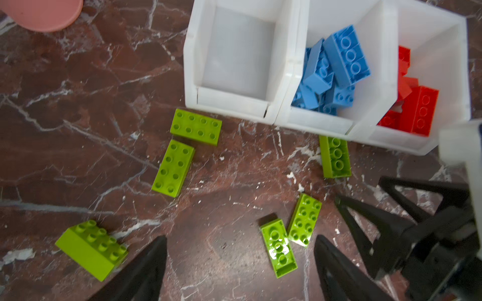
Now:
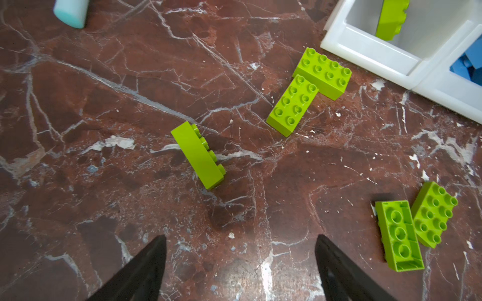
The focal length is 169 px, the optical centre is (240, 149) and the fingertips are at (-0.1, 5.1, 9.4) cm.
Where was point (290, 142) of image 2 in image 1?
[183, 198]
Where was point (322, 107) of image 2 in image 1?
[207, 156]
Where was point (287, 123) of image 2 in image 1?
[168, 191]
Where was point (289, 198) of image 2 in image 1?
[190, 247]
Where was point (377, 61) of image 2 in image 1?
[236, 111]
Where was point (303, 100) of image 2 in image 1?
[178, 166]
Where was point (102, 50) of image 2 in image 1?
out of view
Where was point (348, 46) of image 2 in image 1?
[207, 105]
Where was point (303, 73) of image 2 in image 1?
[176, 137]
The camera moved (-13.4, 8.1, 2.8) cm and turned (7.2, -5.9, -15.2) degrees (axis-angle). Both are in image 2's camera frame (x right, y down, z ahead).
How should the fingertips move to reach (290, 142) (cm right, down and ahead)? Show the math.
Same point in image 1: (183, 198)
Lens distortion: small
Corrected for the turn = (183, 198) rotated by (-7.2, 5.9, 15.2) degrees = (186, 205)
Shift in x = 186 − 290 = -104 px
Pixels from centre = 186 − 240 = -54 px
Depth = (focal length × move right − pixels from centre × move ahead) / shift = (169 × (-13.4) − (-54) × 2.8) / (-104) = (-2264.6 − (-151.2)) / (-104) = -2113.4 / (-104) = 20.3 cm
Right of the camera = (x − centre x) × depth / focal length = (290 − 240) × 20.3 / 169 = 6.0 cm
Down from the camera = (y − centre y) × depth / focal length = (142 − 149) × 20.3 / 169 = -0.8 cm
Offset = (right, down, depth) − fingertips = (6.0, -0.8, 20.3) − (-0.1, 5.1, 9.4) = (6.1, -5.9, 10.9) cm
Between the fingers? no
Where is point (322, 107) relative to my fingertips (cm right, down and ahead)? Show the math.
Same point in image 1: (207, 156)
Lens distortion: small
Corrected for the turn = (207, 156) rotated by (-7.2, 5.9, 15.2) degrees = (221, 170)
Shift in x = 221 − 322 = -101 px
Pixels from centre = 221 − 240 = -19 px
Depth = (focal length × move right − pixels from centre × move ahead) / shift = (169 × (-13.4) − (-19) × 2.8) / (-101) = (-2264.6 − (-53.2)) / (-101) = -2211.4 / (-101) = 21.9 cm
Right of the camera ≈ 10.7 cm
Down from the camera ≈ -5.1 cm
Offset = (right, down, depth) − fingertips = (10.7, -5.1, 21.9) − (-0.1, 5.1, 9.4) = (10.8, -10.2, 12.5) cm
Between the fingers? no
